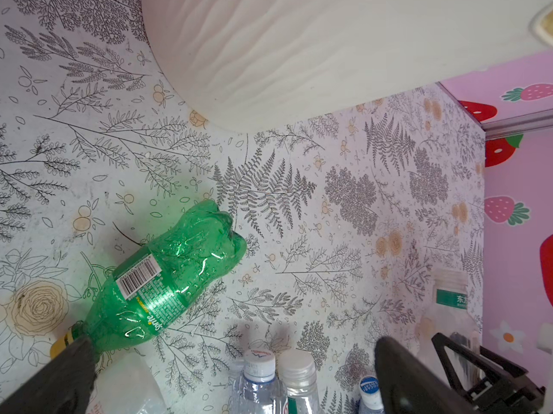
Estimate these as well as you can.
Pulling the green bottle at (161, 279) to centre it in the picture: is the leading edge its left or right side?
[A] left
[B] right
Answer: [B]
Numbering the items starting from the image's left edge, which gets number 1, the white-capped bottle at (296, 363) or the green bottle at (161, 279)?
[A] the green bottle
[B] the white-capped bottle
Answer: [A]
